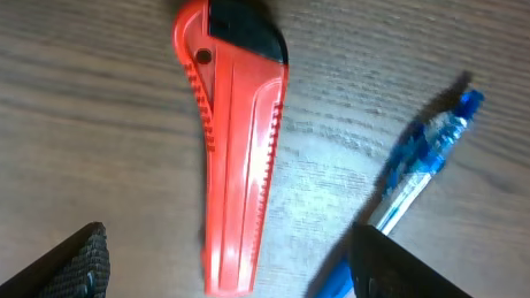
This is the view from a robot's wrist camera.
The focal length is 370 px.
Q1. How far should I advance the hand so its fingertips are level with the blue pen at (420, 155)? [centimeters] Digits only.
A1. 5

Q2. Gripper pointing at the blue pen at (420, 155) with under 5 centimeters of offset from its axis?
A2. No.

